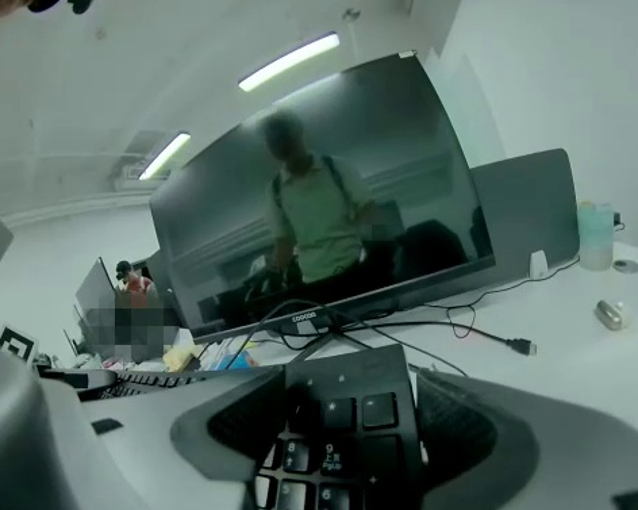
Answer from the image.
Prompt: Tell me the distance from the viewpoint to the spot at (337, 117). No need to be exact.
Response: The distance between the camera and the spot at (337, 117) comes out to 27 cm.

Prompt: Please compute the straight-line distance between the spot at (283, 280) and the spot at (337, 117). No need to be exact.
Response: Between the spot at (283, 280) and the spot at (337, 117), the distance is 26 cm.

Prompt: How far apart, point to point, are the spot at (421, 207) and the spot at (342, 176)? No need to be exact.
Response: The spot at (421, 207) and the spot at (342, 176) sit about 12 cm from each other.

Prompt: Estimate depth: the spot at (283, 280). No need to be exact.
Response: The spot at (283, 280) sits 32 cm from the camera.

Prompt: Say the depth of the spot at (457, 271). No need to be exact.
Response: The estimated depth of the spot at (457, 271) from the camera is 24 cm.

